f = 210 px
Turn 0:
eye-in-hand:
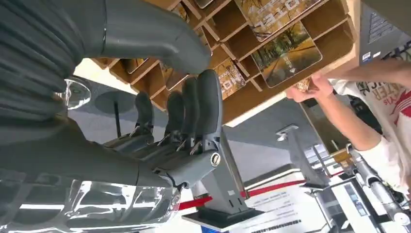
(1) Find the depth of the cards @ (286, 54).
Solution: Approximately 0.20 metres.
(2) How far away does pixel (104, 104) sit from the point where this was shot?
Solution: Approximately 1.52 metres.
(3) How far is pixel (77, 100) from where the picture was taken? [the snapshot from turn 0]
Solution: Approximately 1.42 metres.
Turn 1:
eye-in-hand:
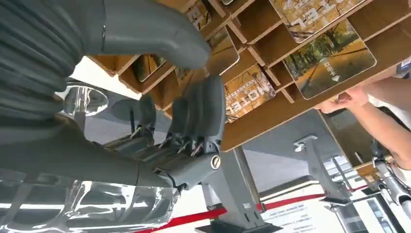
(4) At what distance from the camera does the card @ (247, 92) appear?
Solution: Approximately 0.19 metres.
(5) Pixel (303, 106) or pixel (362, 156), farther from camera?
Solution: Pixel (362, 156).
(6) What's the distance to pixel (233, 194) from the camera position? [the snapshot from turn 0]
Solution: Approximately 1.31 metres.
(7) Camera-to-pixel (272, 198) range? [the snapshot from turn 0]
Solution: Approximately 5.51 metres.
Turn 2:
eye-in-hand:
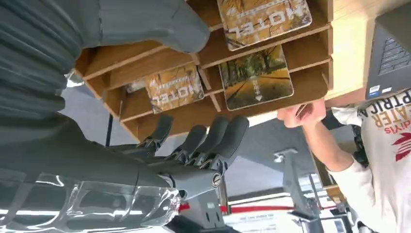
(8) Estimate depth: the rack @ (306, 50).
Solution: Approximately 0.17 metres.
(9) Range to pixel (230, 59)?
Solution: Approximately 0.16 metres.
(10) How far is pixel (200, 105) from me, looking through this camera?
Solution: Approximately 0.21 metres.
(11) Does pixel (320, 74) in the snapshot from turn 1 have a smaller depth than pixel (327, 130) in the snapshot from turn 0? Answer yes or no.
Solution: Yes.
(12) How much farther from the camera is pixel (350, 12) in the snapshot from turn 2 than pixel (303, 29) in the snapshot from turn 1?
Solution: 0.12 metres.
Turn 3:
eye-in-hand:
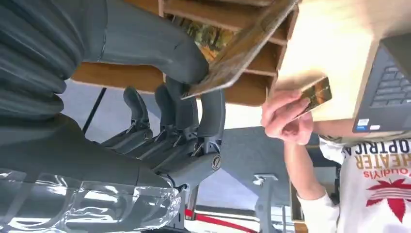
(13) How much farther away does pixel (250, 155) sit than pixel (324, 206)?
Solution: Approximately 2.15 metres.
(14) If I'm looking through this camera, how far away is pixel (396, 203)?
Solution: Approximately 0.56 metres.
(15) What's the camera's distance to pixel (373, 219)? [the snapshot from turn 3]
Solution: Approximately 0.57 metres.
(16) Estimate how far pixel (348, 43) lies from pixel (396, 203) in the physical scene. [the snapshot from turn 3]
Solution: Approximately 0.54 metres.
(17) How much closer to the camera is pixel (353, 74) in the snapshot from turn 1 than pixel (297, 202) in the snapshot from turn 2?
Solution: 2.86 metres.
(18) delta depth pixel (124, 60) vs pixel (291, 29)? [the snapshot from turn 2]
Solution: Approximately 0.04 metres.
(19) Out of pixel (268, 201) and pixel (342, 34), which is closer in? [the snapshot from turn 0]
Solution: Pixel (342, 34).
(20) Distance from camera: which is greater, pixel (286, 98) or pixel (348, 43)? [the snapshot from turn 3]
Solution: Pixel (286, 98).
